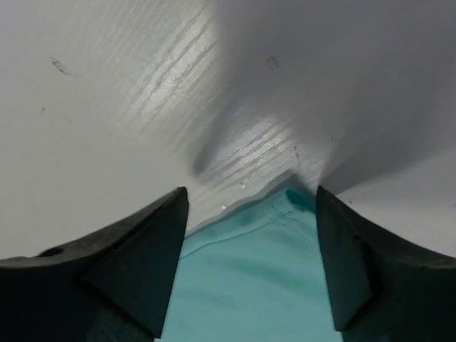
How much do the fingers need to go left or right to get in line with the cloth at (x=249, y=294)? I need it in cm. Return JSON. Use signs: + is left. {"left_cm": 0.3}
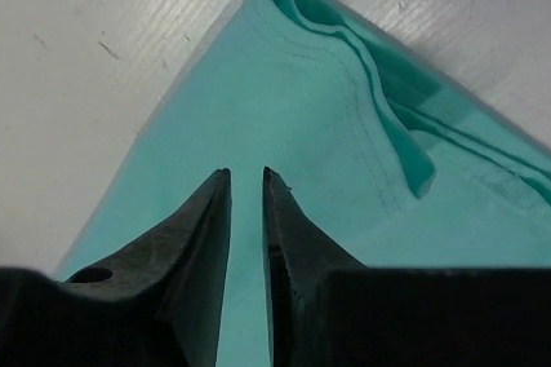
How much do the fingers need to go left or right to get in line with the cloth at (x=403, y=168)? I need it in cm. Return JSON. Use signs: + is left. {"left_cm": -5.5}
